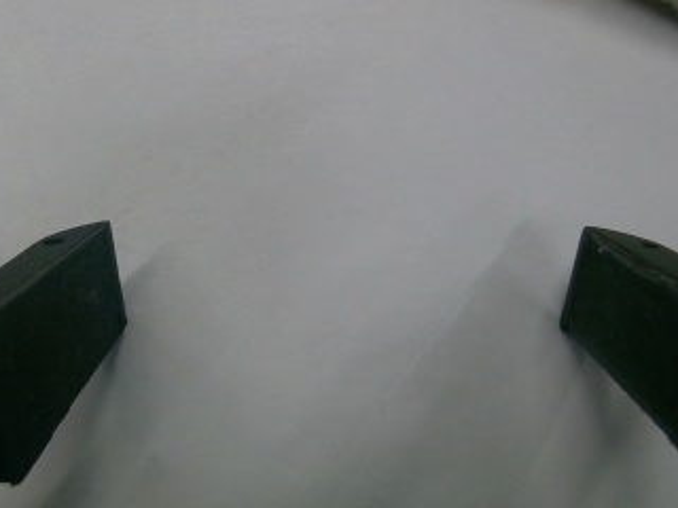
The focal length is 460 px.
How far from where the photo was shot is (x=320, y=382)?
93 mm

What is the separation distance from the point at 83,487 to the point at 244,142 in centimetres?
8.3

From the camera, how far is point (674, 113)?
0.133 metres

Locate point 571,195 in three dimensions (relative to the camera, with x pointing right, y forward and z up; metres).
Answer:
(0.058, 0.118, 0.015)

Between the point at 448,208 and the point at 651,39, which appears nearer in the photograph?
the point at 448,208

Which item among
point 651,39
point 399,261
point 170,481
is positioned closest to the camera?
point 170,481

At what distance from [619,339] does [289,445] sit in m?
0.060

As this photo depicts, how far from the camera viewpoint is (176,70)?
12.4 centimetres

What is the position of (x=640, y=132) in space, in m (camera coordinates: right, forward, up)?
(0.082, 0.128, 0.033)

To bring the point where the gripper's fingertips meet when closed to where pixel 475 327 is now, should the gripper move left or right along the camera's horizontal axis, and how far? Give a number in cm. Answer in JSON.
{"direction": "right", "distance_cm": 2.6}

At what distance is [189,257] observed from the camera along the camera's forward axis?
0.335ft

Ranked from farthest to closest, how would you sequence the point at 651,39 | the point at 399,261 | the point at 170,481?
the point at 651,39 > the point at 399,261 > the point at 170,481

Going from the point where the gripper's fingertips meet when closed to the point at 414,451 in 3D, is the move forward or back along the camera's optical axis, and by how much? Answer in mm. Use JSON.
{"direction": "back", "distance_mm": 23}

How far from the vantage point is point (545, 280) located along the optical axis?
10.7cm

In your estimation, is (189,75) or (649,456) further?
(189,75)

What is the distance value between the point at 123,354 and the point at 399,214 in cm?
6.9

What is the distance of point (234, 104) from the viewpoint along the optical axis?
12.1cm

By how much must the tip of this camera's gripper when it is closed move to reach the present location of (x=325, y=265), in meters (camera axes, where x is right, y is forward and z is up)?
(-0.007, -0.008, -0.001)

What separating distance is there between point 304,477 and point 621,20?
0.161 m

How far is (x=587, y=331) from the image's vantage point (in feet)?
0.275

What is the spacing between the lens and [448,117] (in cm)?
12.5

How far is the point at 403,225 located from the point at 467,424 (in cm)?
4.5

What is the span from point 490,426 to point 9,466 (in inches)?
3.20

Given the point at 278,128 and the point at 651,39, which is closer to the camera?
the point at 278,128

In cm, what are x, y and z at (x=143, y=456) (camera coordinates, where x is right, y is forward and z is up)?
(-3.7, 8.5, -3.8)

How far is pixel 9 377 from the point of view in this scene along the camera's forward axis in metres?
0.058

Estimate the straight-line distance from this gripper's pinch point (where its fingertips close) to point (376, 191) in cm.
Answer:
1.8
